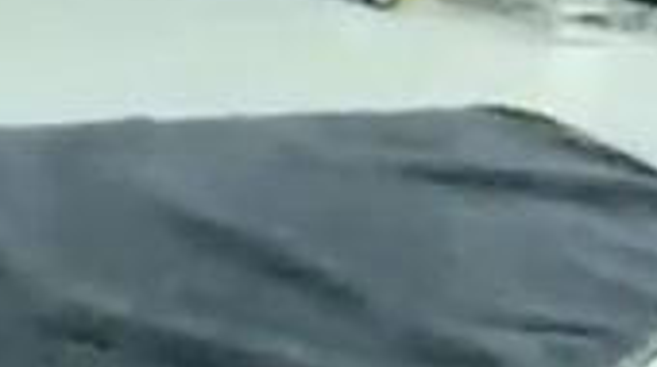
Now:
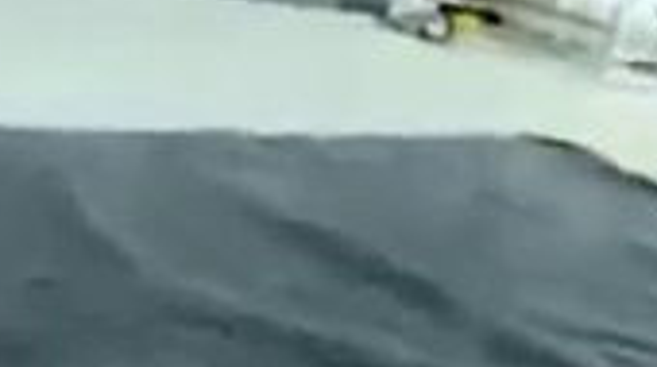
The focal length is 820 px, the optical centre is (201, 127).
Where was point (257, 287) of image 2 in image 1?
[148, 288]
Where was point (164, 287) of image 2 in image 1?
[47, 295]
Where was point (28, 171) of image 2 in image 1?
out of view
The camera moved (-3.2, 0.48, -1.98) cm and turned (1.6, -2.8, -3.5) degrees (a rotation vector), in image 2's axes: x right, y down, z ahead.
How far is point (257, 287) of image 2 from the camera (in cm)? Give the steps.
In image 1: (148, 288)
Lens distortion: small
Corrected for the turn = (148, 288) rotated by (-1.6, 2.8, 3.5) degrees = (177, 309)
Shift in x = 177 - 257 = -80 px
Pixels from centre = 177 - 201 = -24 px
Depth = (focal length · move right - pixels from centre · move ahead) / shift = (820 · (-3.2) - (-24) · (-1.98)) / (-80) = (-2624 - 47.52) / (-80) = -2671.52 / (-80) = 33.4 cm
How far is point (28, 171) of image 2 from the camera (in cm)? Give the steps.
In image 1: out of view, so can't triangulate
Depth by eye ≈ 40.8 cm
